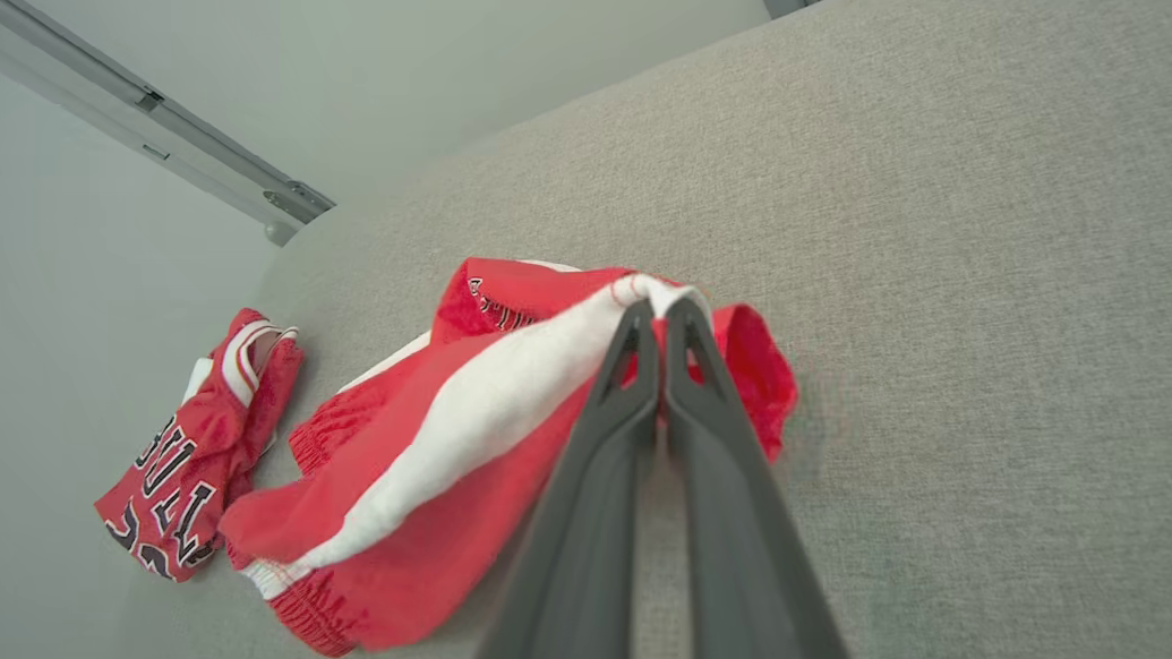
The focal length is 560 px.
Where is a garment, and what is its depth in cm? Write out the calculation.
Location: (161, 508)
Opposite edges: (133, 556), (296, 331)
Apparent size = √((296 − 133)² + (556 − 331)²) = 278 px
Physical size ≈ 20.2 cm
Depth = focal length × physical size / apparent size = 560 × 20.2 / 278 = 40.7 cm
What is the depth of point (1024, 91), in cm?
26.2
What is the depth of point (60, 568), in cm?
66.2
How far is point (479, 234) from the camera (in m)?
0.424
